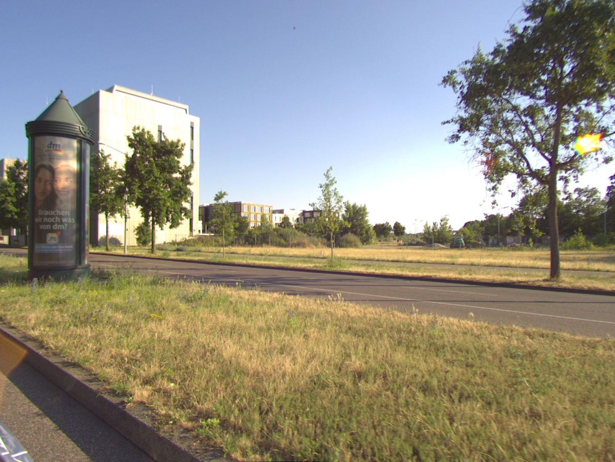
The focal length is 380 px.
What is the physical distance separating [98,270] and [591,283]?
56.9 ft

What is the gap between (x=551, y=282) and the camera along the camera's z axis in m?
13.9

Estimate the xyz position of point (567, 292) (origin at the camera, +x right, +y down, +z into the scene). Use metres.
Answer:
(8.21, 1.88, 12.49)

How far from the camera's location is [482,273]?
1782 centimetres

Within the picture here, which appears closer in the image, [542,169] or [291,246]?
[542,169]

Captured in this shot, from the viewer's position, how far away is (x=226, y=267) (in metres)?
23.6

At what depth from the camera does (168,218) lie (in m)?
31.3

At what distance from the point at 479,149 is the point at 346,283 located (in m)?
9.21

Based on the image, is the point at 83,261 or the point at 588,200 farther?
the point at 588,200

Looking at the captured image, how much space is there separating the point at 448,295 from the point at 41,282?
34.2ft

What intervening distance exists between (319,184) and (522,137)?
953 cm

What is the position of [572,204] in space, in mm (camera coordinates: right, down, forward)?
(10934, -1062, 16335)

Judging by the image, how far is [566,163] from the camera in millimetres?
14106

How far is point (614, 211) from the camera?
71.1m

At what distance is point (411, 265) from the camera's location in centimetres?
2137

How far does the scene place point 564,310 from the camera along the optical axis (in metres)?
8.78

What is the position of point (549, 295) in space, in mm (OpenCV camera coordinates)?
(7052, 1831, 11497)

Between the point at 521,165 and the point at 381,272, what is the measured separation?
7411 mm

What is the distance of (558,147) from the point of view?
14.1 meters

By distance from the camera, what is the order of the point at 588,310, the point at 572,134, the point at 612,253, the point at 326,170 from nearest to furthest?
the point at 588,310 < the point at 572,134 < the point at 326,170 < the point at 612,253

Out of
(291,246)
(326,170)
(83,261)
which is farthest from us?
(291,246)

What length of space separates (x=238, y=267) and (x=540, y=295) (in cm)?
1616

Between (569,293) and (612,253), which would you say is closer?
(569,293)
